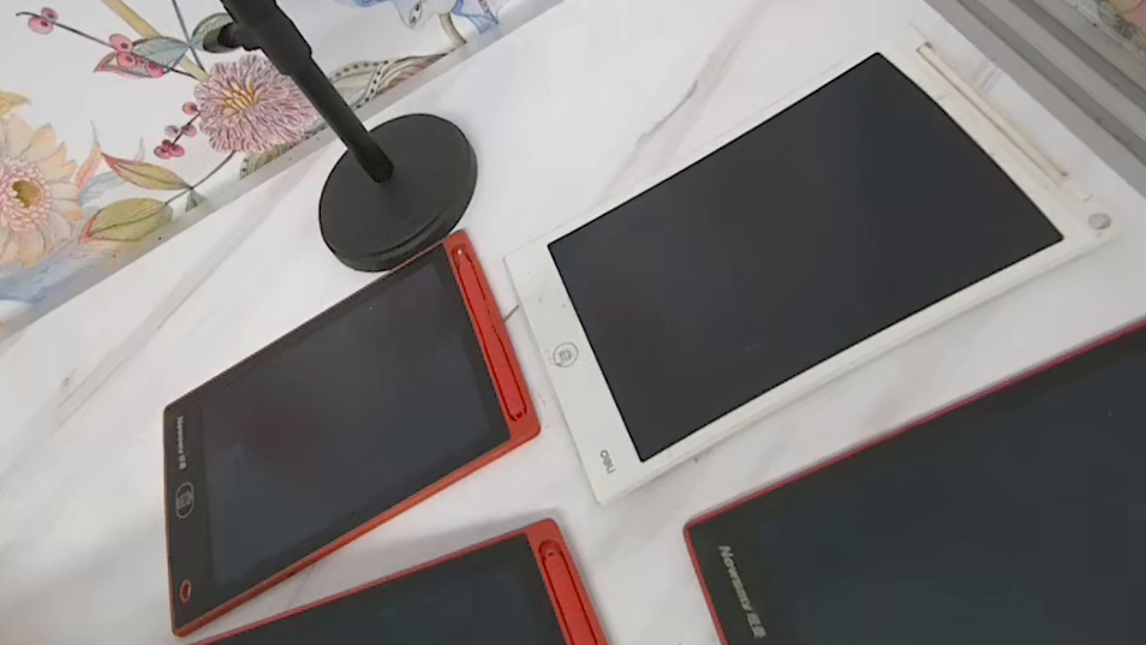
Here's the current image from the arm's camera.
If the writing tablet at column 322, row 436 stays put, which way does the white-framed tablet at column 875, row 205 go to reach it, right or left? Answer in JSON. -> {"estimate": "left"}
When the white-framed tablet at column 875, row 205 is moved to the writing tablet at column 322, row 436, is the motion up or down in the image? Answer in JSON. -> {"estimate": "down"}
